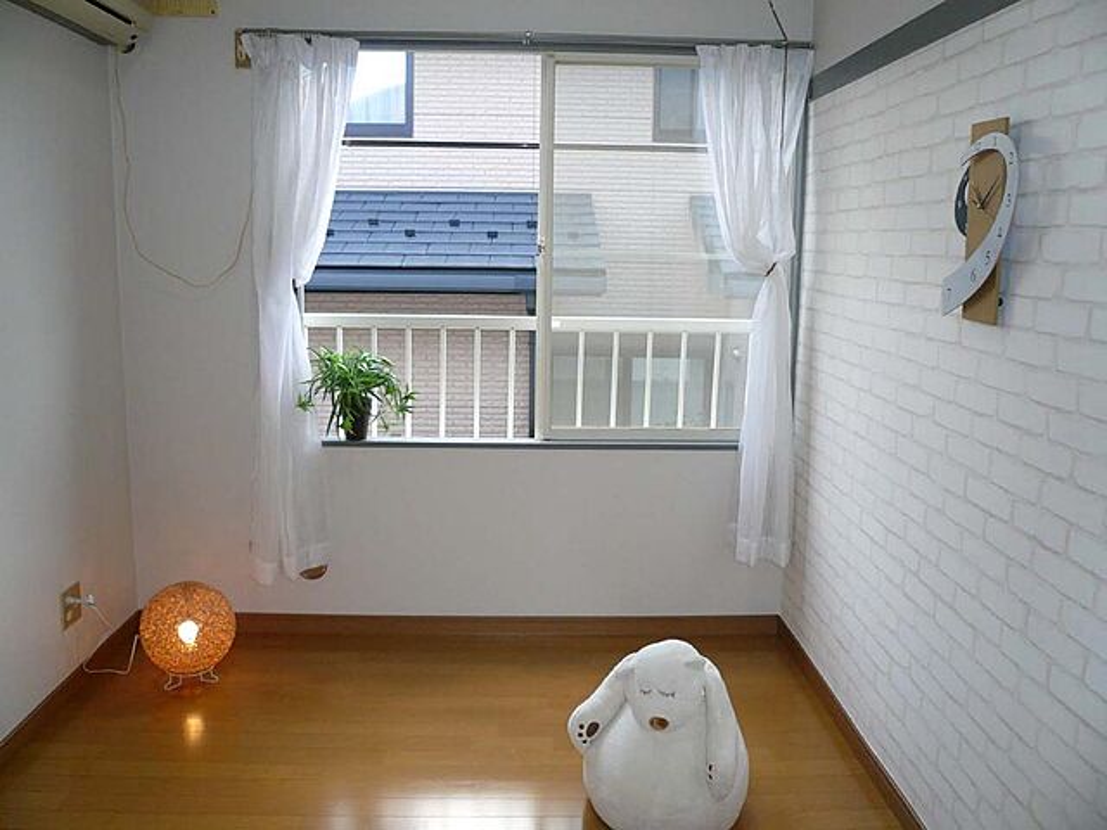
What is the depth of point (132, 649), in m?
2.768
